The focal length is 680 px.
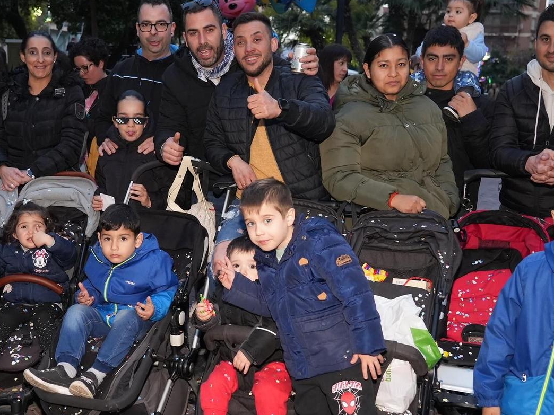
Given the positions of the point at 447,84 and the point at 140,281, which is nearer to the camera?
the point at 140,281

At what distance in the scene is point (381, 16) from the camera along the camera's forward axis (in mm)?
34675

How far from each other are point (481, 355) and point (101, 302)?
2026 millimetres

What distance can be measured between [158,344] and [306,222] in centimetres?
103

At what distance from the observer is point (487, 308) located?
3662mm

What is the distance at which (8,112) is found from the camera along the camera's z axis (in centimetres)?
487

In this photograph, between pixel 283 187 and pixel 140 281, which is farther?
pixel 140 281

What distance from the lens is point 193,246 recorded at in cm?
397

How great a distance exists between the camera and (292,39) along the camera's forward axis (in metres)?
37.3

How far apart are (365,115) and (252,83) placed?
2.31 feet

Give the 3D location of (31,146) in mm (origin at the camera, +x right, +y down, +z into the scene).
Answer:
(-1796, -452, 4817)

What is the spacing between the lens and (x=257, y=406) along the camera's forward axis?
3055mm

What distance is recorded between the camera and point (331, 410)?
2.95 m

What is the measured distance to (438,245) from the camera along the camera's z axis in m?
3.57

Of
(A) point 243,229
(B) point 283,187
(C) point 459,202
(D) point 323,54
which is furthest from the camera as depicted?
(D) point 323,54

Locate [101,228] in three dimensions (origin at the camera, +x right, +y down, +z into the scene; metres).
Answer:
(-0.96, 0.11, 3.63)

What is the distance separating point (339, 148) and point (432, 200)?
24.1 inches

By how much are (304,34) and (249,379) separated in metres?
32.6

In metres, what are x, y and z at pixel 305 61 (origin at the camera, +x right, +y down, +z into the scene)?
(0.19, -1.04, 4.96)

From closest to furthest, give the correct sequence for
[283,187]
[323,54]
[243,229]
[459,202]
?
[283,187]
[243,229]
[459,202]
[323,54]

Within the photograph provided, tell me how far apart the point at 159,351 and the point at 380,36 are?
2219mm

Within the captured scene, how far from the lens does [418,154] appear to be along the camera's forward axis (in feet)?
13.1

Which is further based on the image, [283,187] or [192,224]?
[192,224]
